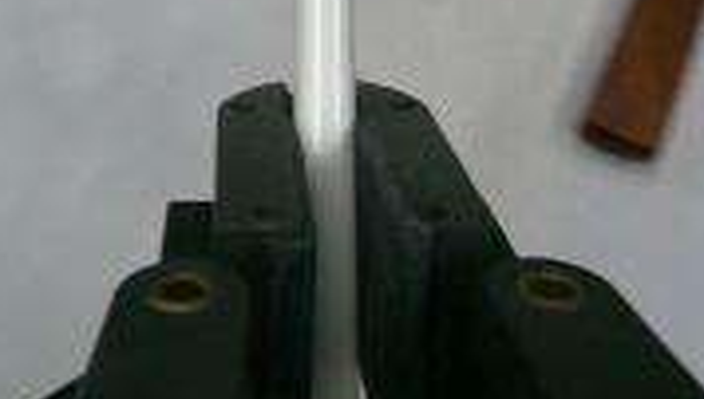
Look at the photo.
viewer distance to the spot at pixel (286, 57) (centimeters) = 19
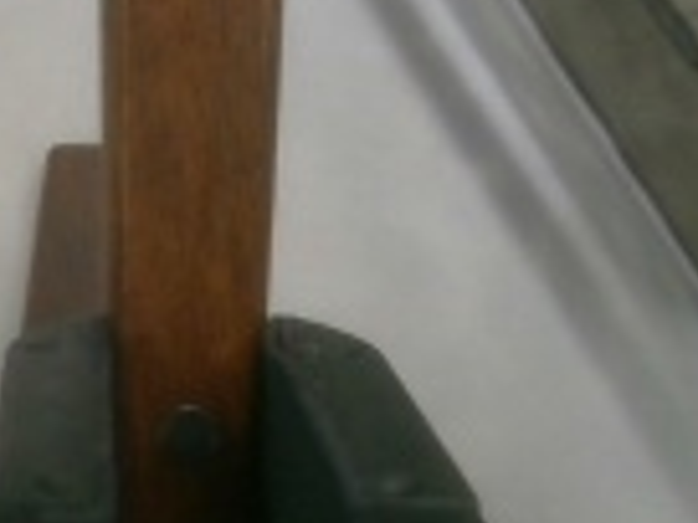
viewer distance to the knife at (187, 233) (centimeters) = 8
